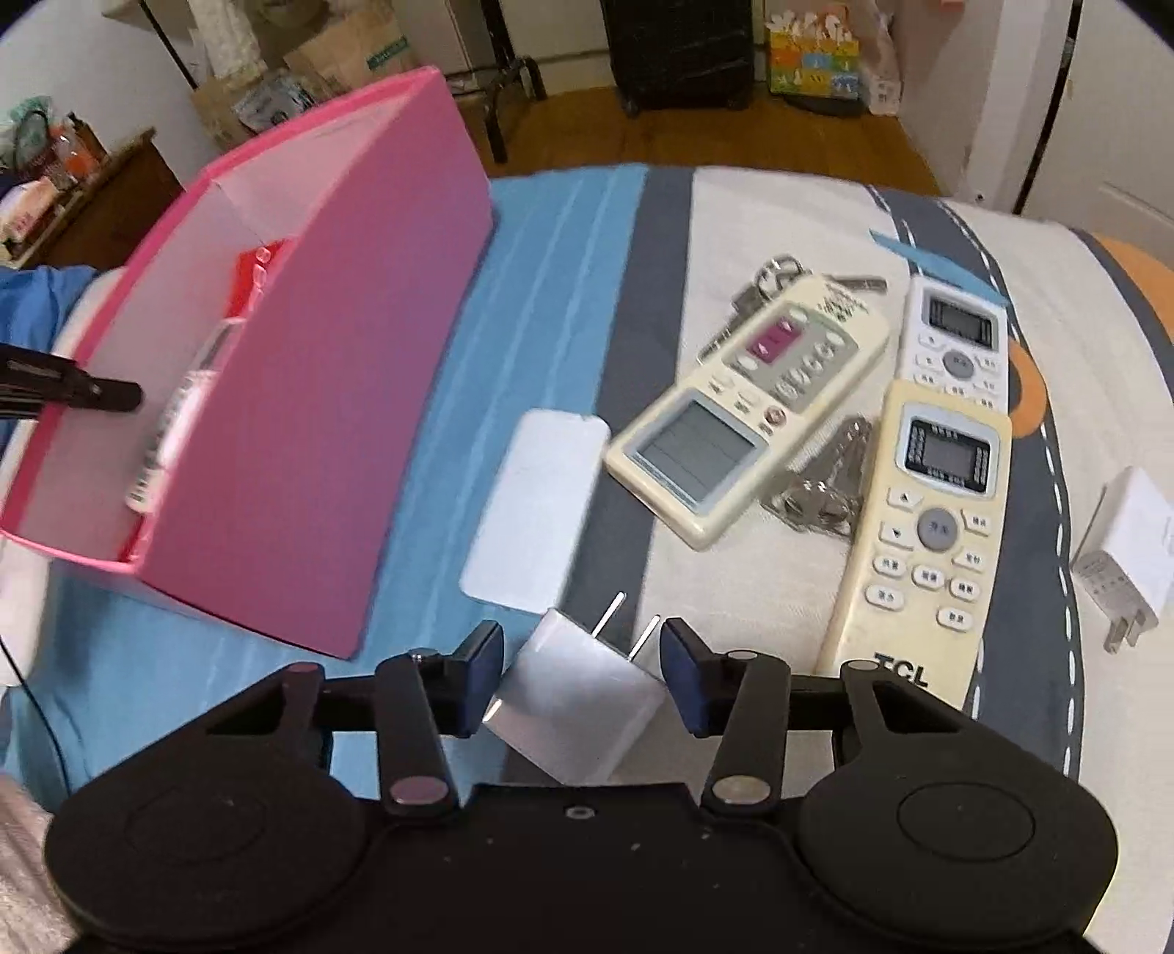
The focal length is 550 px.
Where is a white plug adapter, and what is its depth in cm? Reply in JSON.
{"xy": [577, 696], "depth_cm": 15.4}
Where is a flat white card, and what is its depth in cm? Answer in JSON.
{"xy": [539, 505], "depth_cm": 20.0}
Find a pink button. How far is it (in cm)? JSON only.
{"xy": [775, 340], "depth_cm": 20.2}
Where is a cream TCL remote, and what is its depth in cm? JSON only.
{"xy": [924, 535], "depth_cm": 14.9}
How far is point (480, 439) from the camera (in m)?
0.22
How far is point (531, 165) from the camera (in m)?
1.07
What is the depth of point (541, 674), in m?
0.16
